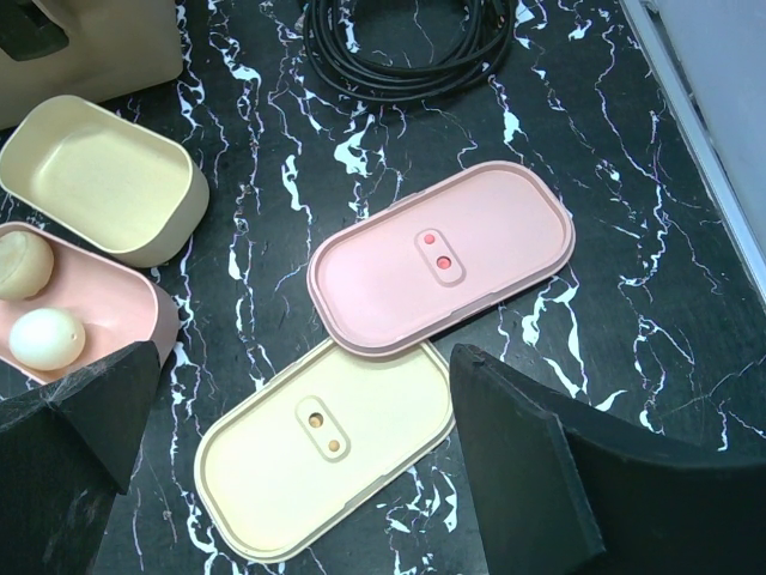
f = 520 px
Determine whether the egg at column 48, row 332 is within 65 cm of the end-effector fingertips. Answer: yes
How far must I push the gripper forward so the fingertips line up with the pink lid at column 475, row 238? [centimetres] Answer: 18.3 cm
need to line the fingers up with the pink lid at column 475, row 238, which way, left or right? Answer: right
